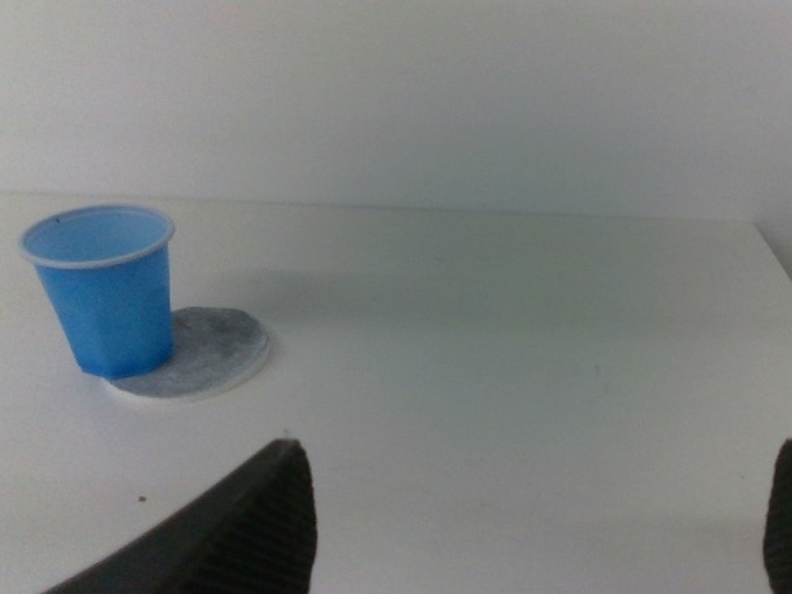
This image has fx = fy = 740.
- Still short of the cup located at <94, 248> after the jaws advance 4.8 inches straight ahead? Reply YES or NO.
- YES.
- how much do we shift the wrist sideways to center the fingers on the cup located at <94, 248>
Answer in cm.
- Left: 22.5 centimeters.
